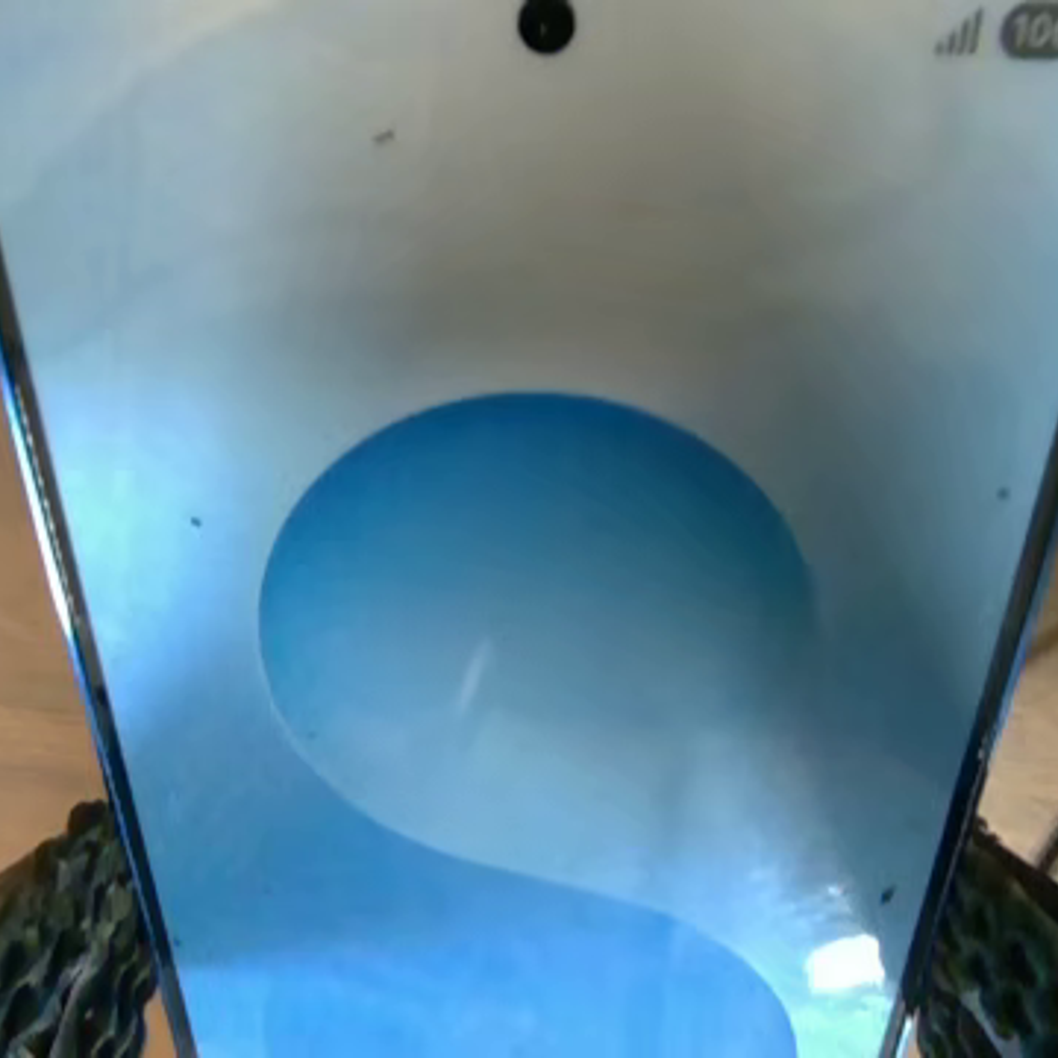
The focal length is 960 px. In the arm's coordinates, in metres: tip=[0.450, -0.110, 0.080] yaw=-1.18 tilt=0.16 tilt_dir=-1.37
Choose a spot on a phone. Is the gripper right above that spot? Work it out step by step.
Phone: pixel (551, 318)
Spot straight below the gripper: (548, 868)
Gap right in the picture: about -0.001 m
Gap up in the picture: about 0.058 m
Picture right, in the arm's axes = (cos(yaw), sin(yaw)) = (cos(-1.18), sin(-1.18)) = (0.381, -0.925)
Picture up, in the arm's axes = (-sin(yaw), cos(yaw)) = (0.925, 0.381)
Move = gap right * picture right + gap up * picture up = -0.001 * (0.381, -0.925) + 0.058 * (0.925, 0.381) = (0.053, 0.023) m
New position = tip + move = (0.450, -0.110) + (0.053, 0.023) = (0.503, -0.087) m
Distance to move = sqrt(0.053^2 + 0.023^2) = 0.058 m
Lined up (within 0.02 m)? 0.058 >= 0.02, so no
